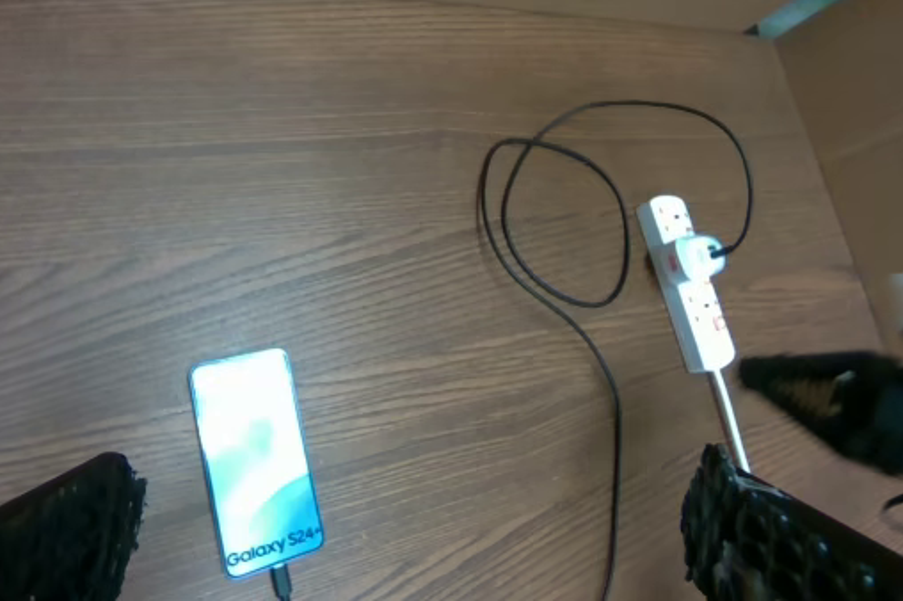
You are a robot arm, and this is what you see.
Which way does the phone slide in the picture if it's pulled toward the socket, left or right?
Right
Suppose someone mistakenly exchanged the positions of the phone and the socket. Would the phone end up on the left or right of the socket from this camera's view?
Right
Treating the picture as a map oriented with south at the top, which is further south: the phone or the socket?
The socket
